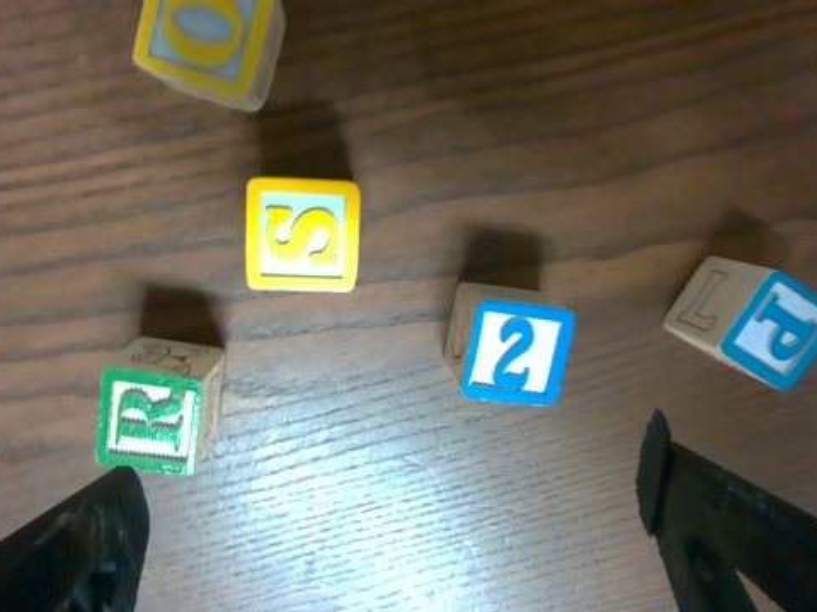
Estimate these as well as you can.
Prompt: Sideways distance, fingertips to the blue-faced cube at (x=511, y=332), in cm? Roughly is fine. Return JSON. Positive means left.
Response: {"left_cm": -4}

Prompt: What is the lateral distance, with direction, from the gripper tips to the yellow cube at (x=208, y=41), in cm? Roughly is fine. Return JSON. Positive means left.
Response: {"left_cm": 4}

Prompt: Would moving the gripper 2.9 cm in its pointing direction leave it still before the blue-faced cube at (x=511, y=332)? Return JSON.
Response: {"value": true}

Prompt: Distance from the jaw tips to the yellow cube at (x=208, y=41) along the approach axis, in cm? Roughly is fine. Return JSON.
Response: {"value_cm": 8}

